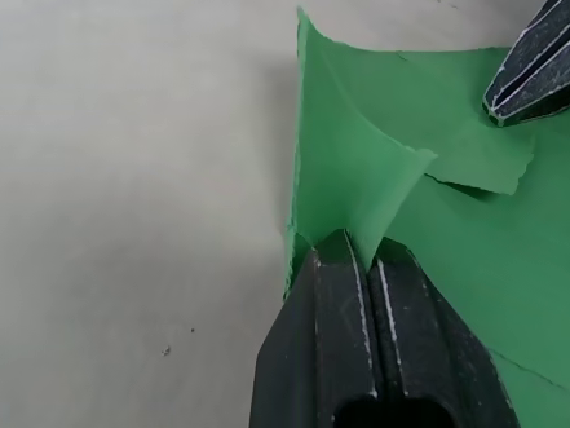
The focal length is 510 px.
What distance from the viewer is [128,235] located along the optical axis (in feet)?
0.341

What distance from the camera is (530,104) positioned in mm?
114

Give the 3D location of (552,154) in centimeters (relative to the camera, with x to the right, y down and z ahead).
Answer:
(6.4, -1.4, 11.8)

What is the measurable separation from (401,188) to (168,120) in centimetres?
5.6

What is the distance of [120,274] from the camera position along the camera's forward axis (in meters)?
0.100

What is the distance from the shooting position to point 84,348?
0.092 metres

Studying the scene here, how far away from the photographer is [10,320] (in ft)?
0.307

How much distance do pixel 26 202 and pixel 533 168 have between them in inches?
4.36

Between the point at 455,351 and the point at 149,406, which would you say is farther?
the point at 149,406

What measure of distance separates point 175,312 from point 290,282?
0.022m

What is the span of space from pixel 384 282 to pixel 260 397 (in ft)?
0.074

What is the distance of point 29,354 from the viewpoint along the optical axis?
9.1 centimetres

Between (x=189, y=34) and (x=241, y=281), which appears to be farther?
(x=189, y=34)

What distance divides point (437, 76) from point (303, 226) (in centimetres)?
6.1

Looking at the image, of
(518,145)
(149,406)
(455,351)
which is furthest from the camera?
(518,145)

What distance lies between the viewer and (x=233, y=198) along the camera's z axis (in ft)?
0.359

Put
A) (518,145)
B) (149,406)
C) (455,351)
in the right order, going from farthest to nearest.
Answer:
1. (518,145)
2. (149,406)
3. (455,351)

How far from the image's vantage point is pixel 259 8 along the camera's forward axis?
0.141 m

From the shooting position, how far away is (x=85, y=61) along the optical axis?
12.7 centimetres

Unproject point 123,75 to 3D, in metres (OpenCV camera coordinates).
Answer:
(-0.039, -0.034, 0.126)

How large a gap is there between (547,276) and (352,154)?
1.90 inches

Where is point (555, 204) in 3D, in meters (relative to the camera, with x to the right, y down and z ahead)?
(0.061, -0.002, 0.112)
